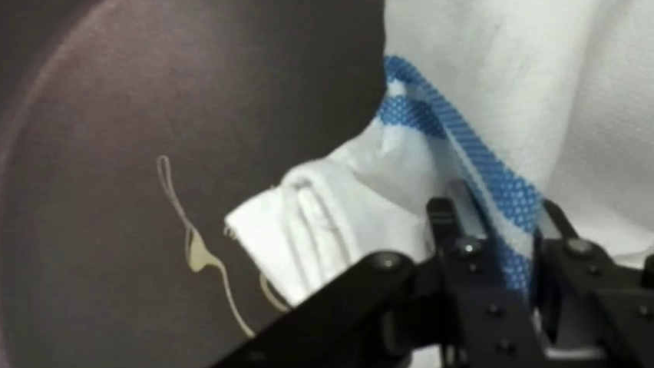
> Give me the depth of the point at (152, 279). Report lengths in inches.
8.0 in
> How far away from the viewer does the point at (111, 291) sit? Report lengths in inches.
8.1 in
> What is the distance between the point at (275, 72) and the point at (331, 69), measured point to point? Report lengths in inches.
0.7 in
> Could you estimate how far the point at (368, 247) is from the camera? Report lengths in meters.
0.174 m
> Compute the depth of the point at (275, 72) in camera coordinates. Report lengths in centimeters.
18.9 cm
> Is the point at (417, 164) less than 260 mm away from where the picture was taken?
yes
